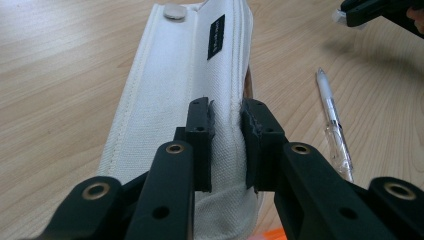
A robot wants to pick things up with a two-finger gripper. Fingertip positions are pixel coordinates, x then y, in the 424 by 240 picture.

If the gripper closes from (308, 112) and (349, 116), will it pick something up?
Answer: Yes

